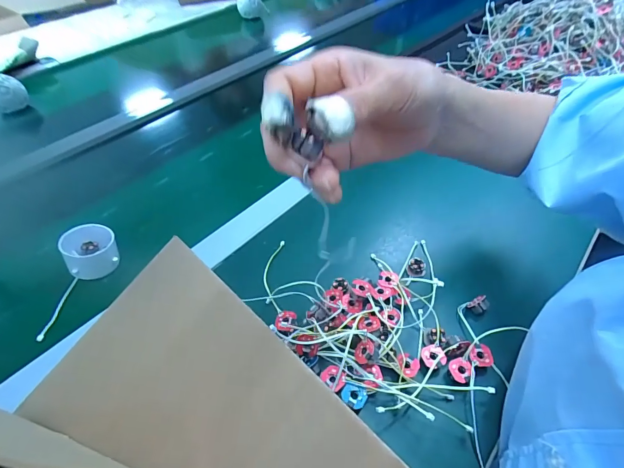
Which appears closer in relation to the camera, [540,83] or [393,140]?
[393,140]

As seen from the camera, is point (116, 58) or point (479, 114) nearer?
point (479, 114)

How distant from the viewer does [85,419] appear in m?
0.254

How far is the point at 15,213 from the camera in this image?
1.486 ft

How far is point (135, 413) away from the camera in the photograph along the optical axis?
240mm

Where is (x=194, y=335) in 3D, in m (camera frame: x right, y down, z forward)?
(-0.086, 0.074, 0.257)

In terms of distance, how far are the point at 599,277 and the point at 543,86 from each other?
49.1cm

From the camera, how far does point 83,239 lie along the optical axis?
0.385m

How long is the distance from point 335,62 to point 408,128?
57mm

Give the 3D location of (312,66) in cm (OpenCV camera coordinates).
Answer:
(0.0, -8.7, 18.5)

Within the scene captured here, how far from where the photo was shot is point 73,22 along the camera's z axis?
3.473 feet

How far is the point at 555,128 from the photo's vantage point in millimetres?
285

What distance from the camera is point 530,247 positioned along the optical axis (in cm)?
39.3

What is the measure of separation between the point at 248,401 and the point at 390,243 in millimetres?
264

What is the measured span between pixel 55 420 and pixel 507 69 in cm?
74.5

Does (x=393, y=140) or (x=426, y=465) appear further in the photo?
(x=426, y=465)

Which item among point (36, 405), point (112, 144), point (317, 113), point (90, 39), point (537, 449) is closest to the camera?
point (317, 113)

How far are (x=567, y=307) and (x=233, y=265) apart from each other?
300 mm

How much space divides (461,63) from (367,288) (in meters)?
0.552

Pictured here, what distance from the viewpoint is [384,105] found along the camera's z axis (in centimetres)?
17.9

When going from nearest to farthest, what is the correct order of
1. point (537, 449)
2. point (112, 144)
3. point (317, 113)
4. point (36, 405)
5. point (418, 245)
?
1. point (317, 113)
2. point (537, 449)
3. point (36, 405)
4. point (418, 245)
5. point (112, 144)

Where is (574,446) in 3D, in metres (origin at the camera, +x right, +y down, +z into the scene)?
(0.129, 0.104, 0.174)

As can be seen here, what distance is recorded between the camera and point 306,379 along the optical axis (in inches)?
8.78
